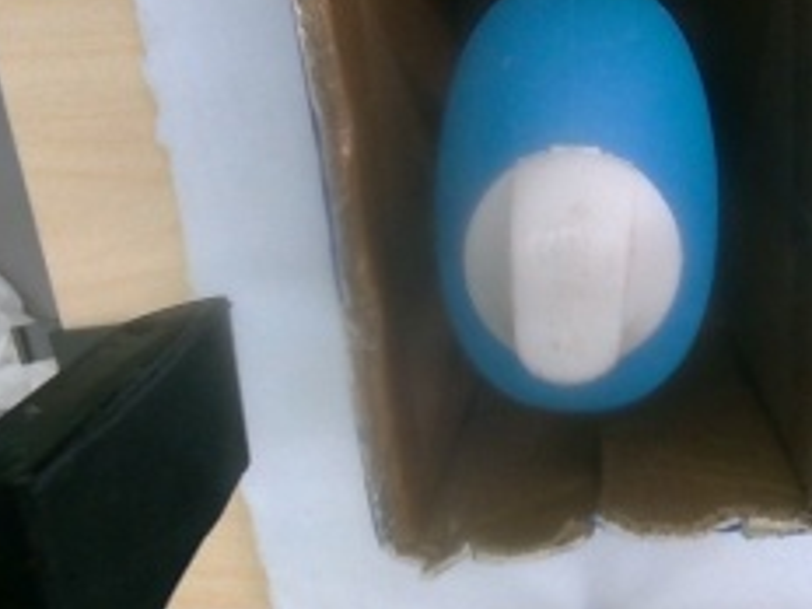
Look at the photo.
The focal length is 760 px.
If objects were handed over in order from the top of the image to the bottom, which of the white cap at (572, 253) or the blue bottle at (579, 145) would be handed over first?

The blue bottle.

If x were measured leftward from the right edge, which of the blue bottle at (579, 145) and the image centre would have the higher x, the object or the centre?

The centre.

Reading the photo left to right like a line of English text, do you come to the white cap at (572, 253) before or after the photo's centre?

After.

